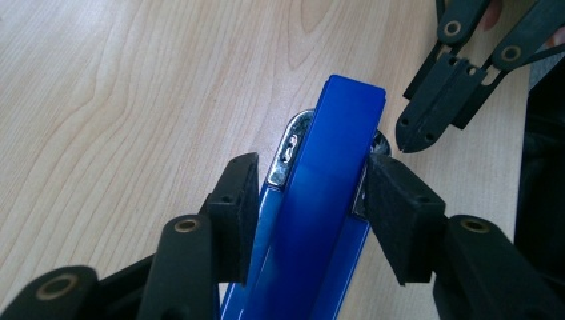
Camera-wise, the spot at (315, 88) or the spot at (293, 296), which is closer? From the camera's viewpoint, the closer of the spot at (315, 88) and the spot at (293, 296) is the spot at (293, 296).
Which of the spot at (183, 222) and the spot at (508, 51) is at the front, depth-wise? Of the spot at (183, 222) and the spot at (508, 51), the one in front from the camera's view is the spot at (183, 222).
Do you think the spot at (103, 51) or the spot at (447, 139) is closer to the camera? Of the spot at (103, 51) and the spot at (447, 139), the lower depth value goes to the spot at (447, 139).
distance camera the spot at (313, 51)
(in mm) The distance from the camera to the spot at (313, 51) is 180 millimetres.
